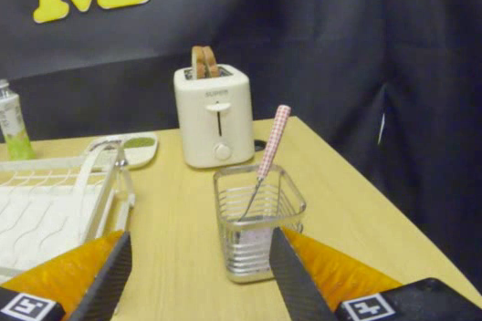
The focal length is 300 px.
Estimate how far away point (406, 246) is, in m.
0.248
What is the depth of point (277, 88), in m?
0.816
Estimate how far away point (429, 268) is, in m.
0.201
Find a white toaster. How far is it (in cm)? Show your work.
Location: (215, 112)
Endpoints: (178, 119), (251, 111)
Apparent size = √((251 − 178)² + (119 − 111)²) = 73 px
True size ≈ 11.9 cm
Depth = focal length × true size / apparent size = 300 × 11.9 / 73 = 48.9 cm
